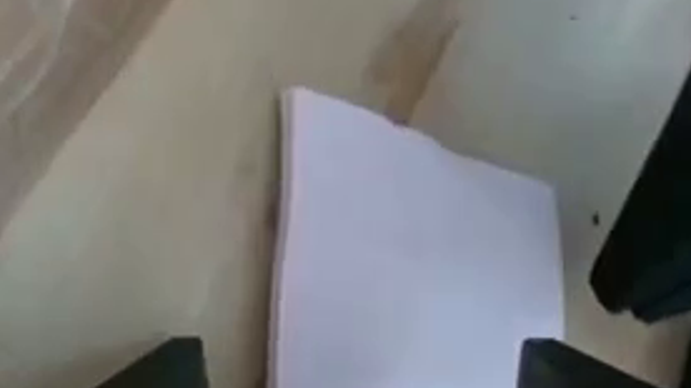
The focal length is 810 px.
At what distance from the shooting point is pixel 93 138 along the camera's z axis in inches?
4.02

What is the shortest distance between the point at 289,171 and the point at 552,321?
0.065 m

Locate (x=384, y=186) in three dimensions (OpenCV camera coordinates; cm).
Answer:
(0.6, -0.1, 12.8)

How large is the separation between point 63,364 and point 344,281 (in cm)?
4.3

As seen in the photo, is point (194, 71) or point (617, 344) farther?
point (617, 344)

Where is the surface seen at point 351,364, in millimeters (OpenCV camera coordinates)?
(1, 26, 121)

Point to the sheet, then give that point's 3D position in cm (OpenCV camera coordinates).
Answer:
(411, 356), at (1.0, 2.6, 12.9)

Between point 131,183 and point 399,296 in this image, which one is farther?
point 399,296

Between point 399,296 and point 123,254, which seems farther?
point 399,296

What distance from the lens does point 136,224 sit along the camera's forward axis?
10.5 centimetres

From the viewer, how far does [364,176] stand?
12.6cm

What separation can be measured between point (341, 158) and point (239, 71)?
0.020 m

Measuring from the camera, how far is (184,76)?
111 millimetres

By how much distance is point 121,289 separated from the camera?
4.03 inches

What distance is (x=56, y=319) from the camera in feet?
0.319

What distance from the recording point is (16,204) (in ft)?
0.312

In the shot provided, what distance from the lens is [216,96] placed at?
114 mm
